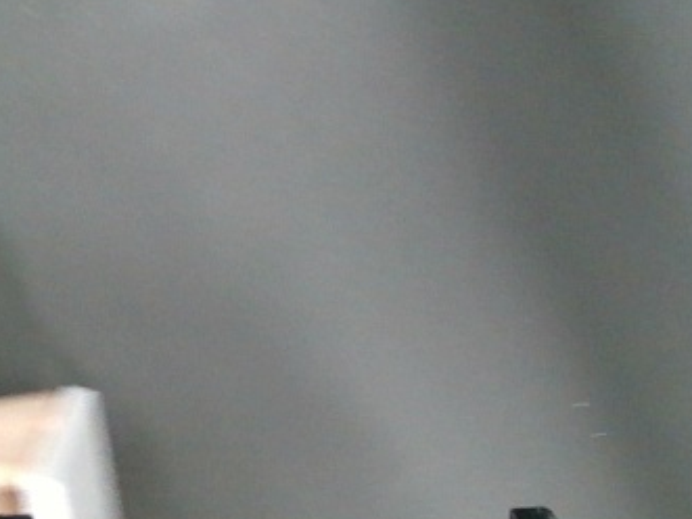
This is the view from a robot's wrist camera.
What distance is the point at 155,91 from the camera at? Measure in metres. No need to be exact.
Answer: 0.42 m
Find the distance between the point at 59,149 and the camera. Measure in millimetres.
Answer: 420 mm
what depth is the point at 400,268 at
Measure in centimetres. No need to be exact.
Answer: 45 cm
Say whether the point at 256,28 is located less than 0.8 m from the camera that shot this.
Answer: Yes
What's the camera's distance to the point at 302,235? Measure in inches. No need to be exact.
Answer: 17 in
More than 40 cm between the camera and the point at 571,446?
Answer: Yes
